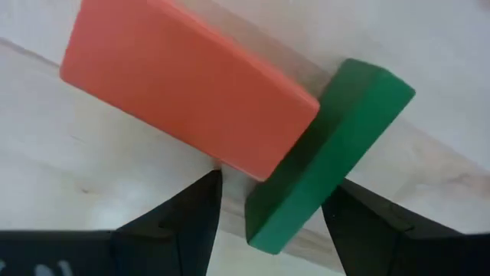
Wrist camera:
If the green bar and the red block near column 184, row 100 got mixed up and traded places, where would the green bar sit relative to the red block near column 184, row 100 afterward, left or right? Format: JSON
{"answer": "left"}
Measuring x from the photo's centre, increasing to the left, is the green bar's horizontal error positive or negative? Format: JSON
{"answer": "negative"}
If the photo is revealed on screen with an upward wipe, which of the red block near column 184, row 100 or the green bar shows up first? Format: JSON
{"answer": "the green bar"}
